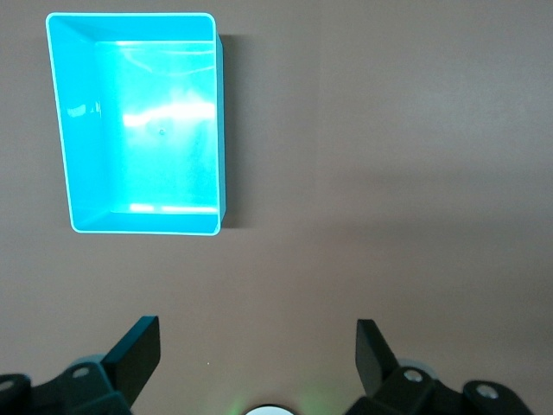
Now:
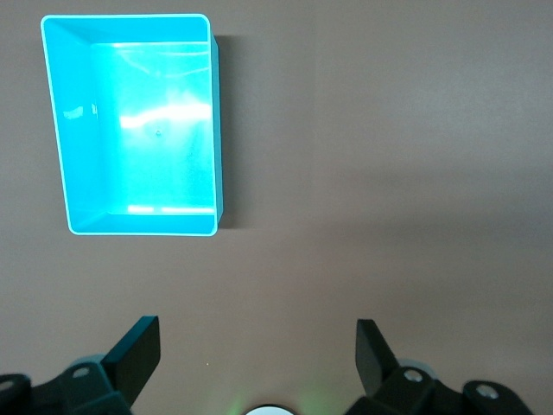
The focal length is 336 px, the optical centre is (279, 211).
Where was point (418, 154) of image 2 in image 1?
[421, 155]
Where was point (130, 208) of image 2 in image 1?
[133, 207]
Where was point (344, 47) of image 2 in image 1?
[348, 48]
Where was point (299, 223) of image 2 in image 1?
[301, 223]
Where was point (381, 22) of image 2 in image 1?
[386, 23]
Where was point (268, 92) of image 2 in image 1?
[272, 92]
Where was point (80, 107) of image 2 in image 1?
[83, 105]
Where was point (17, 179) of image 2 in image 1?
[19, 176]
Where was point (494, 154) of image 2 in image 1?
[497, 156]
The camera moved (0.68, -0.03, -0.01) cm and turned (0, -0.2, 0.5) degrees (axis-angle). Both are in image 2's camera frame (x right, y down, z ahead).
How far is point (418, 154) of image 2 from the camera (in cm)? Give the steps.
In image 1: (421, 155)
Lens distortion: small
Corrected for the turn = (421, 155) rotated by (0, 0.2, -0.5) degrees = (422, 154)
Parallax in x = 422 - 418 = 4 px, too small to triangulate
Depth ≈ 58.9 cm
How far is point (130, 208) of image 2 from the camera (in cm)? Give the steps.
In image 1: (133, 207)
Lens distortion: small
Corrected for the turn = (133, 207) rotated by (0, 0.2, -0.5) degrees = (134, 208)
Parallax in x = 134 - 130 = 4 px, too small to triangulate
Depth ≈ 62.5 cm
